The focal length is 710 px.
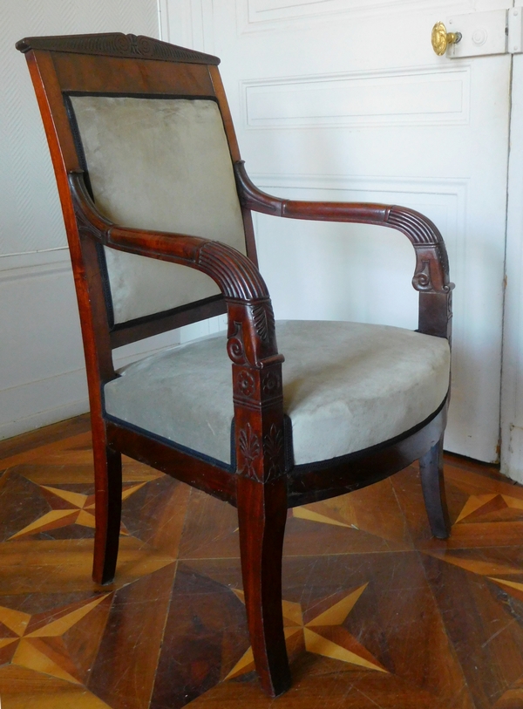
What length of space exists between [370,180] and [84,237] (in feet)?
3.05

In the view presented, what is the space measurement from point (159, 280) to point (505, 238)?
851mm

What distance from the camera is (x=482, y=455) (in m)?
1.80

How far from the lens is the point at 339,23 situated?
180 centimetres

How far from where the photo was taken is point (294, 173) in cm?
201

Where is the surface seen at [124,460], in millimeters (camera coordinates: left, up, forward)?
(370, -284, 1912)

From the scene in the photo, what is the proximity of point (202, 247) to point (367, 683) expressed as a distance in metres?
0.71

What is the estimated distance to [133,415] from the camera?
3.77ft

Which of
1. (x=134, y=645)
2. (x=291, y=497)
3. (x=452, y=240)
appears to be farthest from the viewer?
(x=452, y=240)

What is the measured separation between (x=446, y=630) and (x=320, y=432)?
0.49 metres

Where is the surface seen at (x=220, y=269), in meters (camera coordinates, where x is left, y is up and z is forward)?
(0.05, 0.11, 0.95)

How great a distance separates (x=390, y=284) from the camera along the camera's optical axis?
1877 mm

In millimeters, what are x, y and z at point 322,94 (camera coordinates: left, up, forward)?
(-163, 691, 1888)

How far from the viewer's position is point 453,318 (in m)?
1.77

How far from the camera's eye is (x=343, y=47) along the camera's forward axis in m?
1.81

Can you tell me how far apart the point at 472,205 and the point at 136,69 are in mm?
837

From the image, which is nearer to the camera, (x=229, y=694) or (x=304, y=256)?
(x=229, y=694)

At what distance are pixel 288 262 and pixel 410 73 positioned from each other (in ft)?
2.04

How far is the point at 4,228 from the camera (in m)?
2.04

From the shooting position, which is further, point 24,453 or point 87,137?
point 24,453

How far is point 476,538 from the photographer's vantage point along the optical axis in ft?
4.84

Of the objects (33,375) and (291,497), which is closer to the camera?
(291,497)

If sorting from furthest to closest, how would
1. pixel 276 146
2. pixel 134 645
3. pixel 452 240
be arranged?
pixel 276 146, pixel 452 240, pixel 134 645
